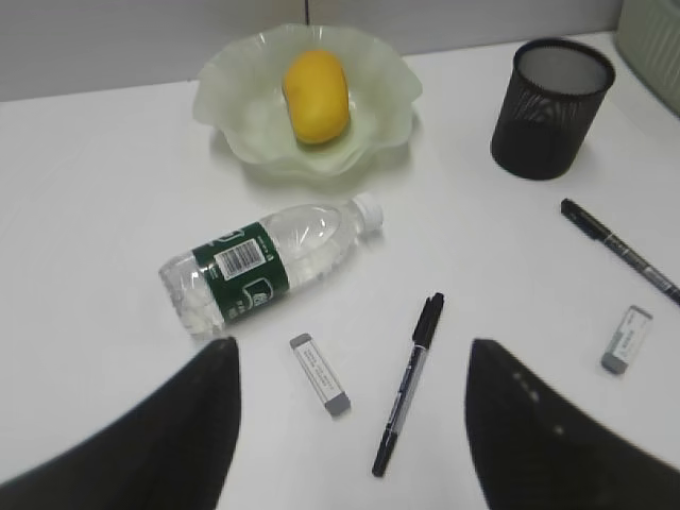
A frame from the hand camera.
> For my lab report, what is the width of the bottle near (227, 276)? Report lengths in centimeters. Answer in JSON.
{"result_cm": 5.8}
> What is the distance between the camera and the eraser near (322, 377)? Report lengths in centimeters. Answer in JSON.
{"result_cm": 36.3}
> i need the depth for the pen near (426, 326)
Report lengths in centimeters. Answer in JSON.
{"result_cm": 38.7}
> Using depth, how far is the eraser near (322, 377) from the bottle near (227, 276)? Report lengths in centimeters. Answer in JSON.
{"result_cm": 9.6}
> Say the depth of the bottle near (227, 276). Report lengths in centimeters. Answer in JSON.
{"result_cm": 36.4}
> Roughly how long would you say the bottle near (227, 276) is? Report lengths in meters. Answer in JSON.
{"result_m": 0.174}
